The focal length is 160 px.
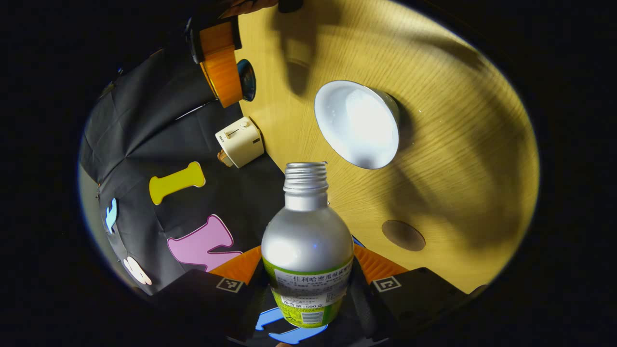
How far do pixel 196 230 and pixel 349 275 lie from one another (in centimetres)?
44.0

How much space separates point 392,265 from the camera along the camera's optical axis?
0.07m

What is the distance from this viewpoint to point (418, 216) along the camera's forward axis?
6.15 inches

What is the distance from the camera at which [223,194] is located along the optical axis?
1.409 ft

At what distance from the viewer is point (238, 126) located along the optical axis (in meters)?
0.43

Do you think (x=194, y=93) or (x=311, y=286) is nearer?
(x=311, y=286)

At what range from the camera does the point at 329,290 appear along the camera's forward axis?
66 mm

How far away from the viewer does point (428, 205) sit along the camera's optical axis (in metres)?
0.13

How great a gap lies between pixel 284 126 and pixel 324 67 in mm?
195

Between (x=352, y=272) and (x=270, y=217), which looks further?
(x=270, y=217)

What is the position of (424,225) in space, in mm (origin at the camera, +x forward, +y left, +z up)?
(154, -157, -76)

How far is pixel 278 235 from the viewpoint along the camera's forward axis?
0.251ft

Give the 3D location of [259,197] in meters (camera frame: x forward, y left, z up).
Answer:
(0.451, 0.148, -0.076)

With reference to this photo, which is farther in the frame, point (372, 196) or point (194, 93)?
point (194, 93)

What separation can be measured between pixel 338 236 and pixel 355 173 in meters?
0.15

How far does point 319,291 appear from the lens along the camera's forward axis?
0.06 meters

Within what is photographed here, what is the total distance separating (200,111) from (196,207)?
522mm
